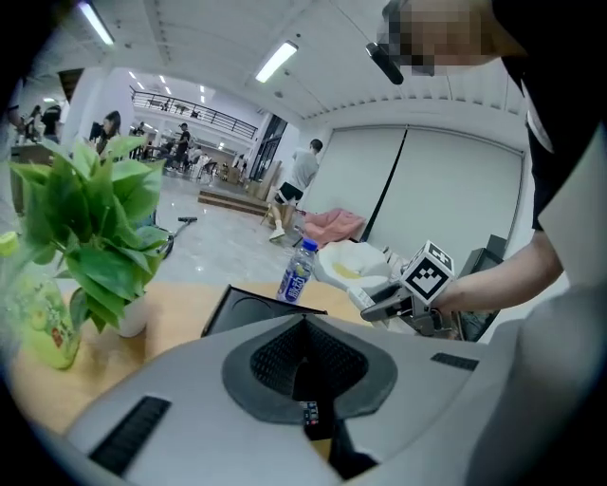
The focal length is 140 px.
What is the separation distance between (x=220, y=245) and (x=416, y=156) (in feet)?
9.444

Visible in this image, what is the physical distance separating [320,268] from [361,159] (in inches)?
83.24

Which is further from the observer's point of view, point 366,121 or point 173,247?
point 366,121

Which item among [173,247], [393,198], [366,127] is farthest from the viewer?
[366,127]

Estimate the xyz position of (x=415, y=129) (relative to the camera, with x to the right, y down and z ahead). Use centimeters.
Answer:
(176.0, -179.9, 151.0)

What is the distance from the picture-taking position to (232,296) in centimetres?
27.9

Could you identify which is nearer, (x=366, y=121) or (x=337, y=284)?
(x=337, y=284)

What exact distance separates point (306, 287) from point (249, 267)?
3.092 feet

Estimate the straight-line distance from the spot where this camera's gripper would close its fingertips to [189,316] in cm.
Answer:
31.0

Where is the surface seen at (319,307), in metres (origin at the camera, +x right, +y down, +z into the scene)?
(0.059, 0.211, 0.470)

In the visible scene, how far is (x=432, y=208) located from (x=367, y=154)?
1449 mm

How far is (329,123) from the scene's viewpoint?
2.669m

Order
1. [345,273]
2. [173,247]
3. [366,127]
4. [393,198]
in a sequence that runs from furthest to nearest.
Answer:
[366,127] → [393,198] → [345,273] → [173,247]

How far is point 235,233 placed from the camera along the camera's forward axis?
1.896 metres

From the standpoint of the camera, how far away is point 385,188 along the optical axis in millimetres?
1934

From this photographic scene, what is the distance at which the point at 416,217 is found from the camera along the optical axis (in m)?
1.617

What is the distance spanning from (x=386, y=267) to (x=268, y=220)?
2498mm

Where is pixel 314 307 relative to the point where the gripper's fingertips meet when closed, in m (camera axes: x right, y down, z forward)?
(0.033, 0.154, 0.351)

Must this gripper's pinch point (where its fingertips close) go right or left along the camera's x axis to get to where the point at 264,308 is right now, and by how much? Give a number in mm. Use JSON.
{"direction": "left", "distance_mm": 89}

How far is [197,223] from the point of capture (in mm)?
1681

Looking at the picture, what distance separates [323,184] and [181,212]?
105.88 inches

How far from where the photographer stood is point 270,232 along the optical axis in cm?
256.9

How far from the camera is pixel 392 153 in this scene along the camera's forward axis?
1834mm

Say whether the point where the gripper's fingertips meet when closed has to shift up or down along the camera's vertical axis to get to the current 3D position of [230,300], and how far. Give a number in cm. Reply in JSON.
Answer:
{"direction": "down", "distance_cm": 6.0}

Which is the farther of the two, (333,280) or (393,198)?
(393,198)

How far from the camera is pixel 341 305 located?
20.81 inches

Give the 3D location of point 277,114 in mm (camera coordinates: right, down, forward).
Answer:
(-628, -3350, 2892)
